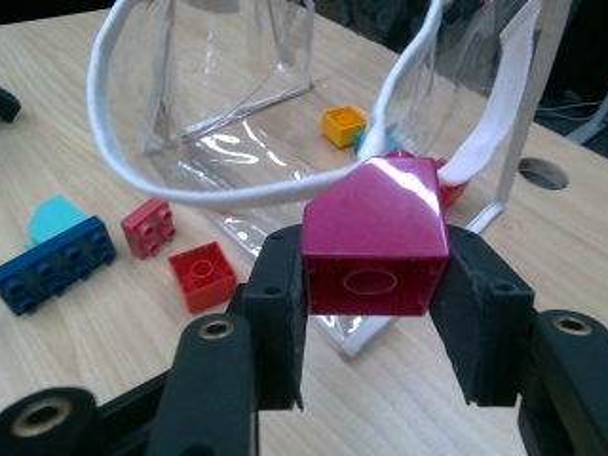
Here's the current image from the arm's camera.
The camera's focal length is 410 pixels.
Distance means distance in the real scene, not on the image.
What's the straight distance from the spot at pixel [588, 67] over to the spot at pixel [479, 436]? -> 209.0 cm
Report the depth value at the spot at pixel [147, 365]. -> 23.1 cm
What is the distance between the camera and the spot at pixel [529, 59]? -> 19.8 cm
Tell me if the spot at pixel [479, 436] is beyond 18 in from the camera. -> no
